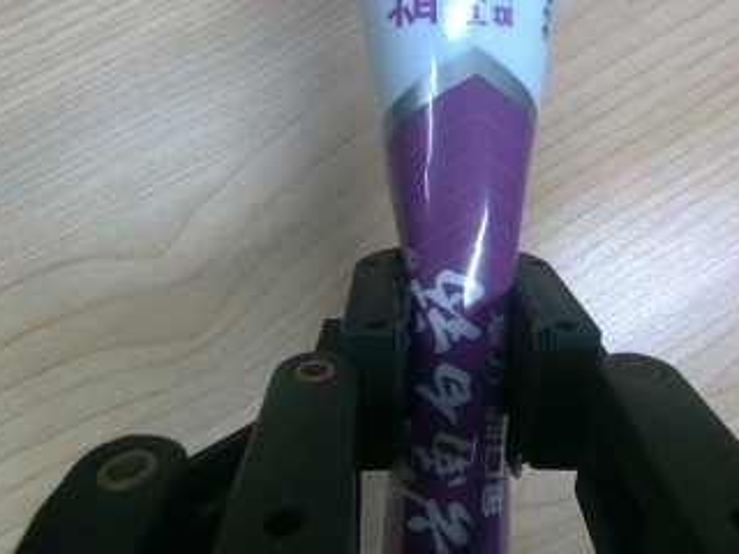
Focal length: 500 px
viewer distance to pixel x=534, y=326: 8 cm.
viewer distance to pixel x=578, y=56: 14 cm.
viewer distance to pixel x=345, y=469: 6 cm.
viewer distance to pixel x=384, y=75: 7 cm.
